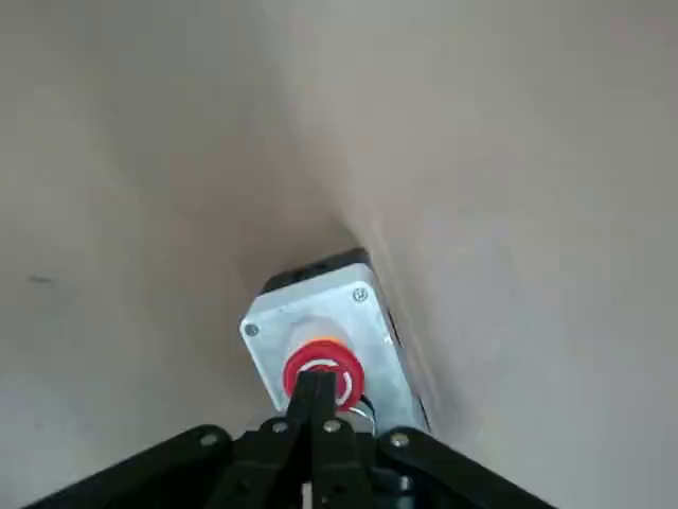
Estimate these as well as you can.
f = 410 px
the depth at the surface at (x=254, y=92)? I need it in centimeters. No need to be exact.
24cm.
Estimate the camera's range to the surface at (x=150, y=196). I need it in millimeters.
257mm.
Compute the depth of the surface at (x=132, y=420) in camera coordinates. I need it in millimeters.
305mm.
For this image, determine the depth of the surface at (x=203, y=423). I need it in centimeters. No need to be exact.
30cm.
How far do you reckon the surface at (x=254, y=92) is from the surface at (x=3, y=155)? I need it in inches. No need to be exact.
6in.
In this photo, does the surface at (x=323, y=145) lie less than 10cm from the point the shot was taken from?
No.
